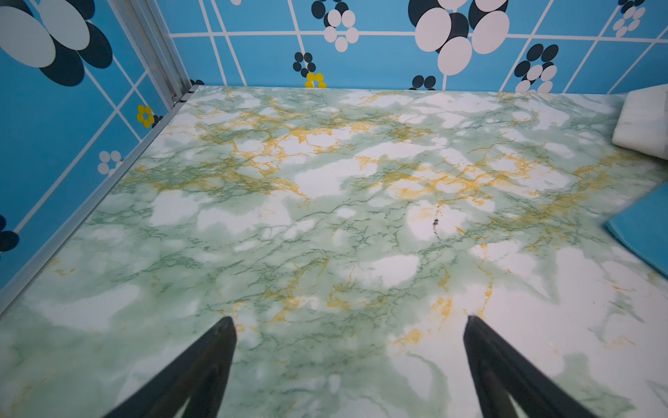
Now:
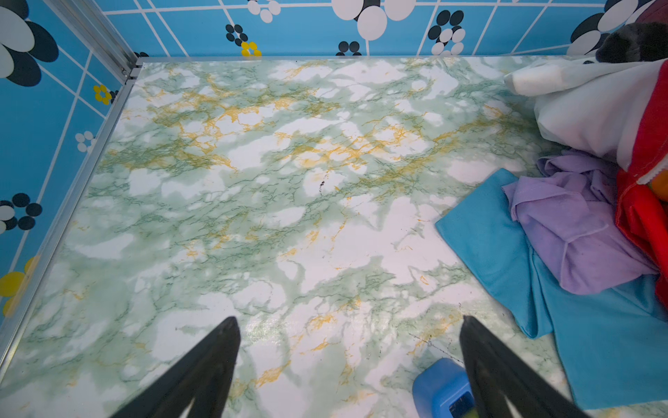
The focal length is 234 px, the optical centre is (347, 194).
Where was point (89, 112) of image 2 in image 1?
[125, 130]
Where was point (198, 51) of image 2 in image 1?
[259, 81]
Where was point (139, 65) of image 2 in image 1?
[192, 91]
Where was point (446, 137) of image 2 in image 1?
[588, 171]
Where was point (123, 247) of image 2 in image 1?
[117, 310]
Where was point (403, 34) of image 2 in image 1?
[487, 70]
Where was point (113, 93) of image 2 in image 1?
[156, 117]
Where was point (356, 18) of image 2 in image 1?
[438, 49]
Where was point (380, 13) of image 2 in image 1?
[466, 45]
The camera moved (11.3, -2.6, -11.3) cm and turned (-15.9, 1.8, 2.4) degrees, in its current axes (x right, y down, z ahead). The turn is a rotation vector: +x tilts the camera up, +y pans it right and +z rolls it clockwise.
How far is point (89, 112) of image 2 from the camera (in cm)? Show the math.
Match in image 1: (125, 130)
Lens distortion: small
Without the rotation = (125, 130) rotated by (15.9, -1.8, -2.4) degrees = (77, 60)
Disparity in y = 60 - 112 = -52 px
Pixels from centre = 60 - 194 = -134 px
Depth = (focal length * move down - pixels from centre * move ahead) / disparity = (234 * (-2.6) - (-134) * (-11.3)) / (-52) = (-608.4 - 1514.2) / (-52) = -2122.6 / (-52) = 40.8 cm
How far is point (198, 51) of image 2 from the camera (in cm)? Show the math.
Match in image 1: (259, 81)
Lens distortion: small, but non-square pixels can throw off triangulation
Estimated depth: about 45.7 cm
